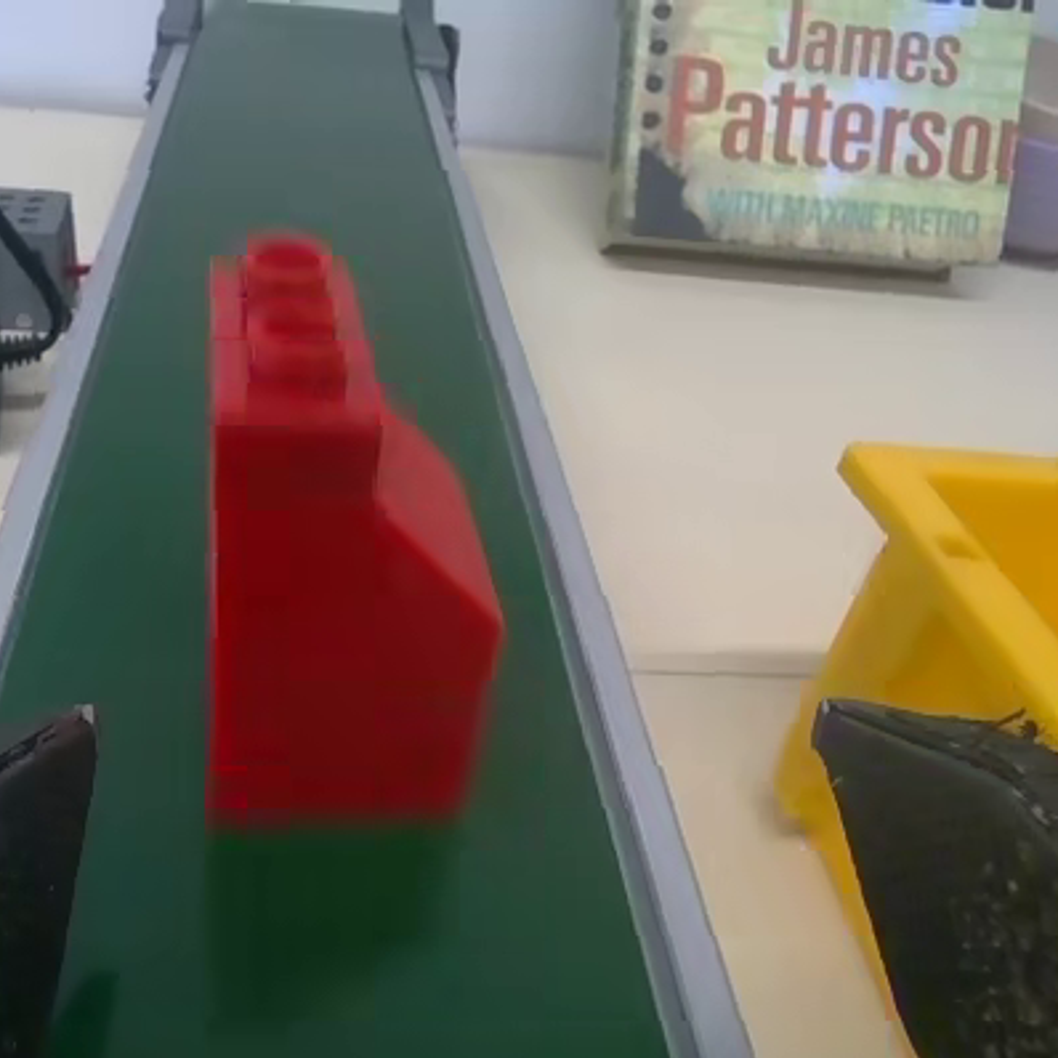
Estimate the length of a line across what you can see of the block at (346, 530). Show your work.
Actual size ≈ 2.8 cm
Edge pixels: (210, 530), (476, 531)
Apparent size = sqrt((476 - 210)^2 + (531 - 530)^2) = 266 px
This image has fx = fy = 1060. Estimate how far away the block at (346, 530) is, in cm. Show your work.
Depth = focal length * actual size / apparent size = 1060 * 2.8 / 266 = 11.2 cm
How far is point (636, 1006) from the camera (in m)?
0.115
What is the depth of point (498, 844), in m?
0.130
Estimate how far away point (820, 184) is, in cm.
47.0
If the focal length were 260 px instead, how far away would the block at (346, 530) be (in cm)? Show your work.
Depth = focal length * actual size / apparent size = 260 * 2.8 / 266 = 2.7 cm
